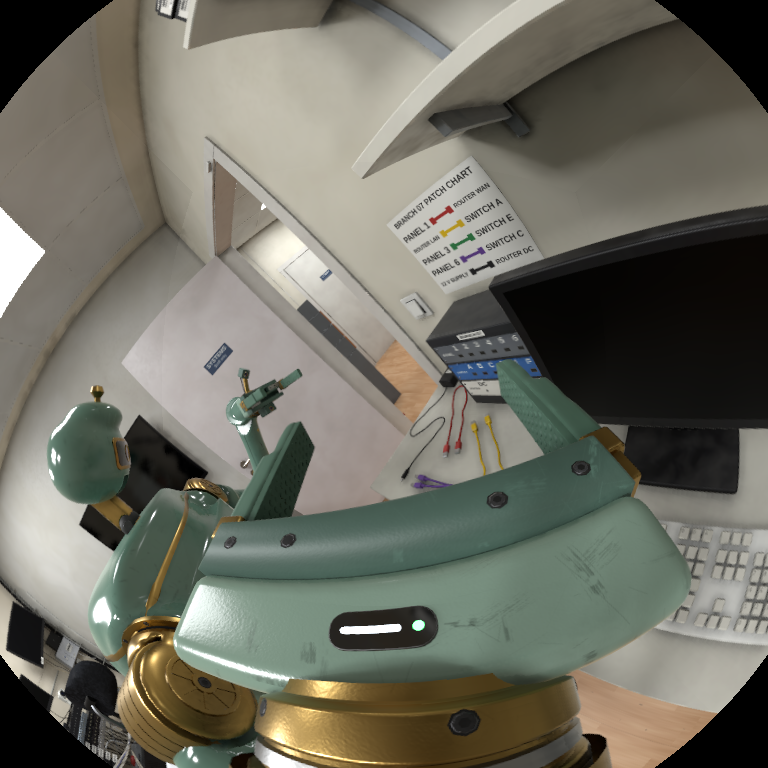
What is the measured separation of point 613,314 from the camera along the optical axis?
0.206 m

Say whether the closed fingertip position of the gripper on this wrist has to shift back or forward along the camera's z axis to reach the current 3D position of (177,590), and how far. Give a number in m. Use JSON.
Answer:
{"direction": "forward", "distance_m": 0.025}

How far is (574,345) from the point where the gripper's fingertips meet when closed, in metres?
0.245

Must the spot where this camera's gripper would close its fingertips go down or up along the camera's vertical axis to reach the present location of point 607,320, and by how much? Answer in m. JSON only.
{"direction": "up", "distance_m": 0.077}

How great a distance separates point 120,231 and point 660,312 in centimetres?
246.4

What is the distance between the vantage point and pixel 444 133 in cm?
18.4

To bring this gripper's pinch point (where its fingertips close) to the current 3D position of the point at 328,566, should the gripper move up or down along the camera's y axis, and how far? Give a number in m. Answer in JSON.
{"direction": "down", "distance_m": 0.025}

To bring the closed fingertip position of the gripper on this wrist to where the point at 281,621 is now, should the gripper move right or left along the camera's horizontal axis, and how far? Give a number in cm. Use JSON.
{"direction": "left", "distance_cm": 2.9}

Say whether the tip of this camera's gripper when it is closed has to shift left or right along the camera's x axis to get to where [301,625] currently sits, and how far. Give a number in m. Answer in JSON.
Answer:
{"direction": "left", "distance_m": 0.024}

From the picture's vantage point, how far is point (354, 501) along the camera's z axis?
76.51 inches

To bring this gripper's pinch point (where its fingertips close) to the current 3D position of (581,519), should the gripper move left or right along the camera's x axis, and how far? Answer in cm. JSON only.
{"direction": "right", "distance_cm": 2.9}

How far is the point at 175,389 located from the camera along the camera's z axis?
4.547 ft

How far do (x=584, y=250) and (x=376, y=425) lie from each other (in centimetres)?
187.1

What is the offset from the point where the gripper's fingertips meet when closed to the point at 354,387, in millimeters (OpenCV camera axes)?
(-215, 11, 1819)

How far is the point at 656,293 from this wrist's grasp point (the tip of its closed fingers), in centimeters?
24.7

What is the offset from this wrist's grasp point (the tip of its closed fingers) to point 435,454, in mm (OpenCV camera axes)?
(127, 172, 568)

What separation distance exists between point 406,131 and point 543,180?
1.012 feet

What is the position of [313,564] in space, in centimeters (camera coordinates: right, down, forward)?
(-1.5, 4.0, 5.2)

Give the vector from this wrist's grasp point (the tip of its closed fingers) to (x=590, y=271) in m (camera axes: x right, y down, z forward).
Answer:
(0.177, -0.114, 0.041)

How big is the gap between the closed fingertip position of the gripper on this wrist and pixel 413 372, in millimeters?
3171
